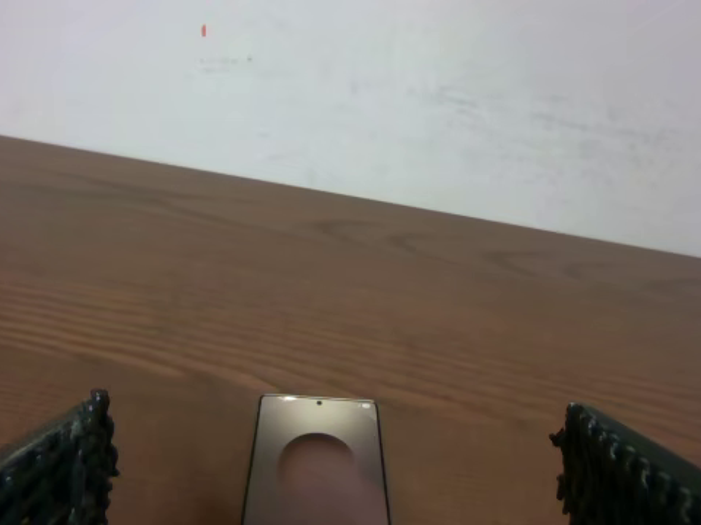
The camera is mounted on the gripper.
So how far away from us is the phone near (314, 486) in this picture (centimeters)? Tell me briefly.

Maybe 26.5 centimeters.

Tell me if the phone near (314, 486) is further right than the fingers.

No.

tell me up or down in the wrist image to point at the phone near (314, 486)
Tell me briefly.

Down, in the camera frame.

